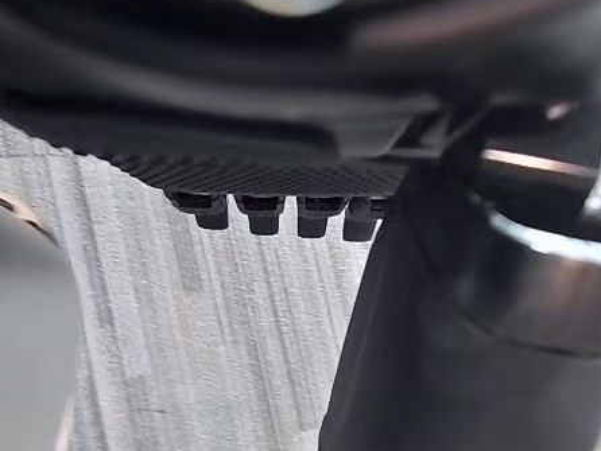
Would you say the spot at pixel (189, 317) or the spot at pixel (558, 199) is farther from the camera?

spot at pixel (189, 317)

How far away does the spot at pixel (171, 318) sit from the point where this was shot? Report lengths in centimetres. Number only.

55.4

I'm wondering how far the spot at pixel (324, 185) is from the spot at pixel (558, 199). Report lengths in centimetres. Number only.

4.0

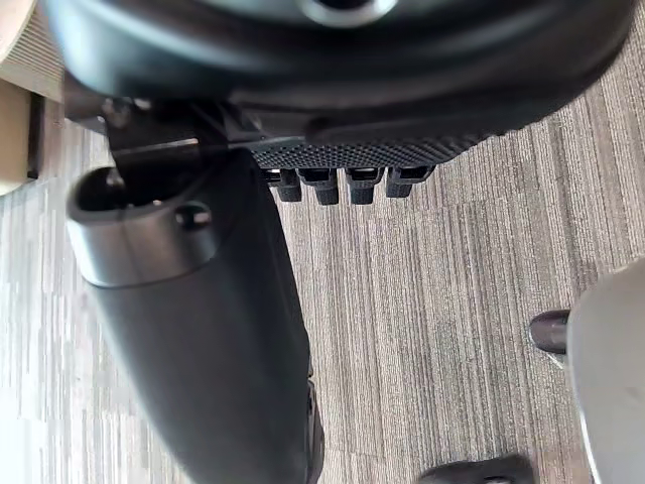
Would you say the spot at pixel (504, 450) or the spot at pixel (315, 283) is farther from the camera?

spot at pixel (315, 283)

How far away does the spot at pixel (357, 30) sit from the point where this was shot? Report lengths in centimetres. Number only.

3.6

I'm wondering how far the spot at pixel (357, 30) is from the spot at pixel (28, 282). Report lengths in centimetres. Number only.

160.1

